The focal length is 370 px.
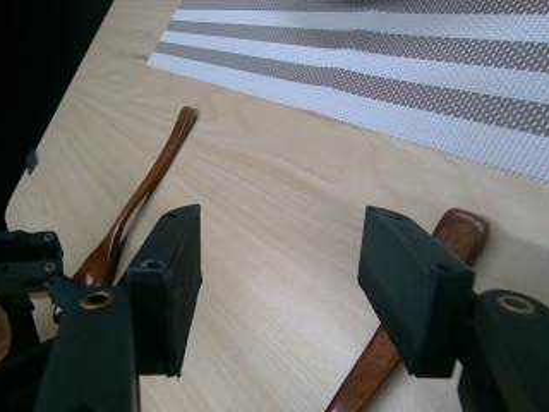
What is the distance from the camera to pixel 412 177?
0.512 ft

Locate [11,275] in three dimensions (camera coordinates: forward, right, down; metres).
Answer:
(0.195, -0.146, 0.039)

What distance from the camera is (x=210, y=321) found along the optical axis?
19.6 cm

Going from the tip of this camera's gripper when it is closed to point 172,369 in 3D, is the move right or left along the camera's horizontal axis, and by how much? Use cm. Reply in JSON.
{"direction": "left", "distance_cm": 2.1}

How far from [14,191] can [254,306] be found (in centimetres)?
51.4

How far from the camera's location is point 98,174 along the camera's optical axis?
1.112 feet

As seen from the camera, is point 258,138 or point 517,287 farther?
point 258,138

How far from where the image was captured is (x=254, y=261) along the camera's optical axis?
0.627ft

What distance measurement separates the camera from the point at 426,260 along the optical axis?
75 millimetres

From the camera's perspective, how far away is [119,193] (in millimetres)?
302

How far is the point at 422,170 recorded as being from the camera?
0.15m

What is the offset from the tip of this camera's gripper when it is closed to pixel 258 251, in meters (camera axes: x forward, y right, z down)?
(0.079, -0.008, 0.017)

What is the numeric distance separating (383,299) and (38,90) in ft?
1.90

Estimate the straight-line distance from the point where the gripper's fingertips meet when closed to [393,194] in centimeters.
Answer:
6.8

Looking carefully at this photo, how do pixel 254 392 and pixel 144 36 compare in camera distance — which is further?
pixel 144 36

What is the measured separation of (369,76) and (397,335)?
137 millimetres

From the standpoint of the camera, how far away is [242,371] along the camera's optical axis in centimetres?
17.4

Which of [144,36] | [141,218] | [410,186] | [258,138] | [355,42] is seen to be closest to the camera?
[410,186]

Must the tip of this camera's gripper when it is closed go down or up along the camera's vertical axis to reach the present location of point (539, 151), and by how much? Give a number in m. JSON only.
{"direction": "up", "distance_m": 0.025}

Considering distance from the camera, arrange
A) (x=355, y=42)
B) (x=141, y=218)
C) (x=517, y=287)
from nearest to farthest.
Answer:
1. (x=517, y=287)
2. (x=355, y=42)
3. (x=141, y=218)

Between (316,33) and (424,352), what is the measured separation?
0.629 feet

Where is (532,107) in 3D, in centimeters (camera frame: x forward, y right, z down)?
(13.8, 9.0, -3.5)

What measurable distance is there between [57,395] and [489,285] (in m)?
0.13

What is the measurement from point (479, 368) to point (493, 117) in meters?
0.11

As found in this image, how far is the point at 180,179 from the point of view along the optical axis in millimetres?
254

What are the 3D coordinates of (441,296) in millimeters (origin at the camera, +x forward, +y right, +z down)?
(71, 31, 17)

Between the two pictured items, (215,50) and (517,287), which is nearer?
(517,287)
